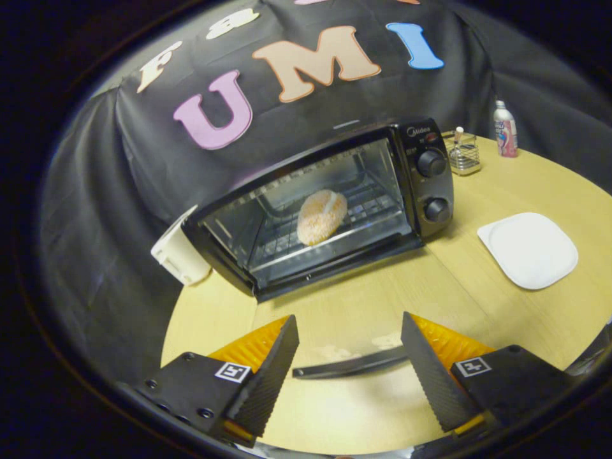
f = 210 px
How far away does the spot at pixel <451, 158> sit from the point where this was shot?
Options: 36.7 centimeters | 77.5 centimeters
36.7 centimeters
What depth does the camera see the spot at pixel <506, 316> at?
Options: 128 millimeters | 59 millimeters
128 millimeters
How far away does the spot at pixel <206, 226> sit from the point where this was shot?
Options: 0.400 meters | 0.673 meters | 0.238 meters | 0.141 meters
0.238 meters
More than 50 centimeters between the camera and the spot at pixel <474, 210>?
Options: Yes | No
No
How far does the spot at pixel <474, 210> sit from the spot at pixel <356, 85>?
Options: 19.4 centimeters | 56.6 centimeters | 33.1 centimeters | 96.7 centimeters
56.6 centimeters
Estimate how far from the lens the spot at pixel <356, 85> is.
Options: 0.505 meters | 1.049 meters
0.505 meters
